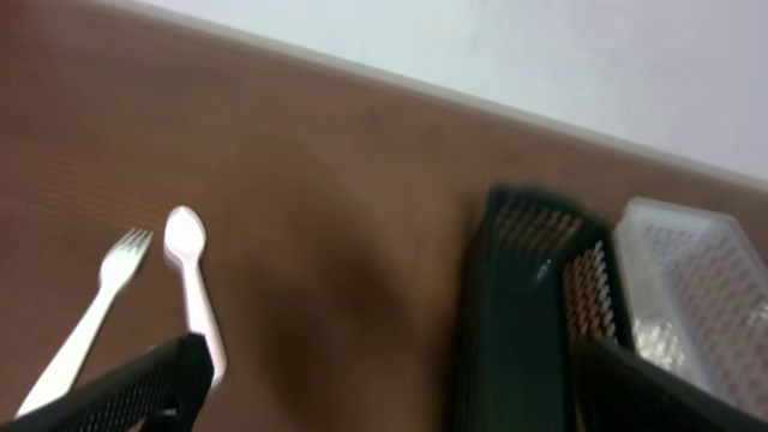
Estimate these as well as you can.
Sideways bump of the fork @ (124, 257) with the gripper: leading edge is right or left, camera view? left
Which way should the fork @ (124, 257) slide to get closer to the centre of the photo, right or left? right
